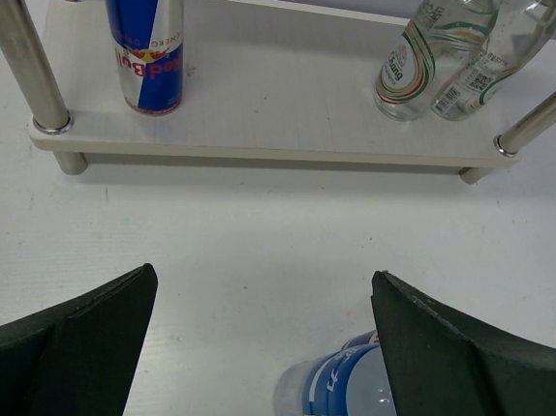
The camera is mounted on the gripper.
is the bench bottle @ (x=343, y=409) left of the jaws No.
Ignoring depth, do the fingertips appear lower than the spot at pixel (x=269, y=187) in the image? Yes.
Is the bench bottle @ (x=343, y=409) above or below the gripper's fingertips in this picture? Below.
